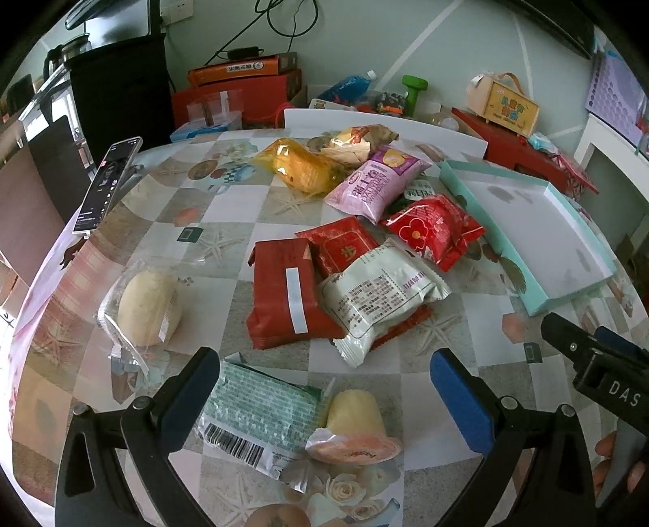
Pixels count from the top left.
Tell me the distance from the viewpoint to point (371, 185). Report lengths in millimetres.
217 mm

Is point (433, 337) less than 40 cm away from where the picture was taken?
Yes

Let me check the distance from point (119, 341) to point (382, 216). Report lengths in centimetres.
23.8 cm

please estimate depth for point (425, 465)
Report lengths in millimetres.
113 mm

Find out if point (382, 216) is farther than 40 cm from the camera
No

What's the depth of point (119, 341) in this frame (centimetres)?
11.9 cm

